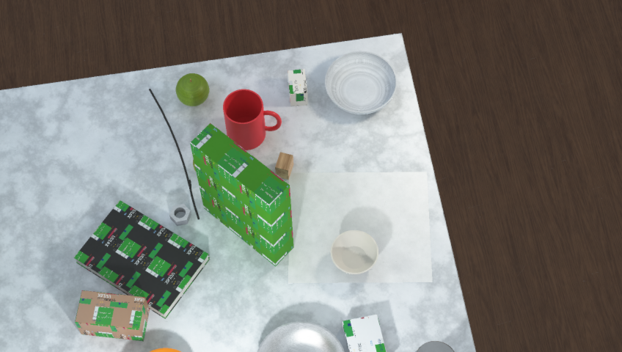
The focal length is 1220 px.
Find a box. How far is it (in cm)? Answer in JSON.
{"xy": [243, 193], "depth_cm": 229.6}
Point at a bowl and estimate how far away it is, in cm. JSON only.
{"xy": [361, 82], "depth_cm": 269.1}
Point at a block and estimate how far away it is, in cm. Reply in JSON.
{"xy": [284, 165], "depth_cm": 255.5}
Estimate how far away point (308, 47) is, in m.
2.741
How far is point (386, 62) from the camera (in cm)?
267.3
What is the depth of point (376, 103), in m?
2.663
